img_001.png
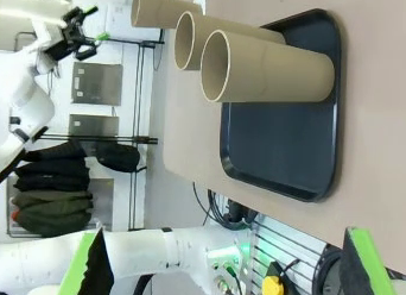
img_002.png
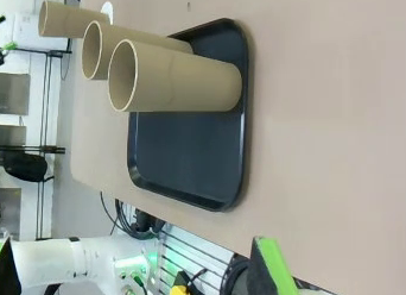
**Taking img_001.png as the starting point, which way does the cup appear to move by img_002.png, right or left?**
Left.

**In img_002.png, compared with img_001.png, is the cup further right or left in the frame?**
Left.

